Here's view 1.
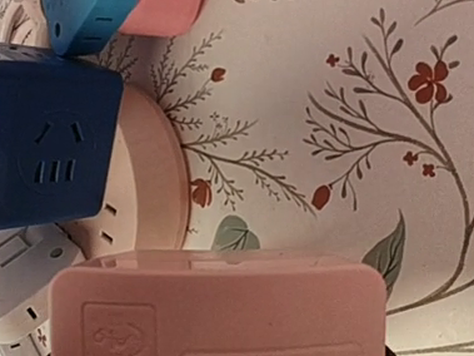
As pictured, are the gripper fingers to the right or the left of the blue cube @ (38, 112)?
right

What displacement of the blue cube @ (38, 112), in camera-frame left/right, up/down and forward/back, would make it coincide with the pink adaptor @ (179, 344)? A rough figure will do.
5 cm to the right, 4 cm down and 7 cm back

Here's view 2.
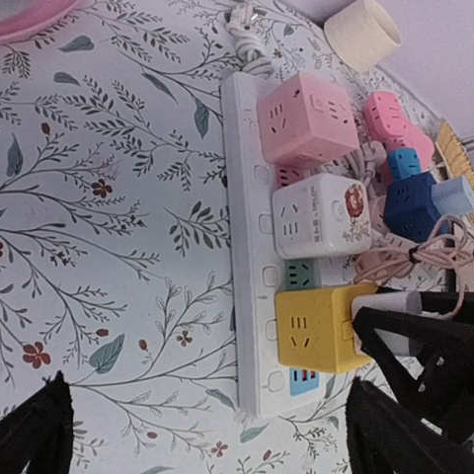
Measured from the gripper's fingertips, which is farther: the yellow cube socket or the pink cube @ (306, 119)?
the pink cube

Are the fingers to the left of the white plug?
yes

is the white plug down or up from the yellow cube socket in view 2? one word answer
up

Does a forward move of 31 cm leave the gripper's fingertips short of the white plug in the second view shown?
no

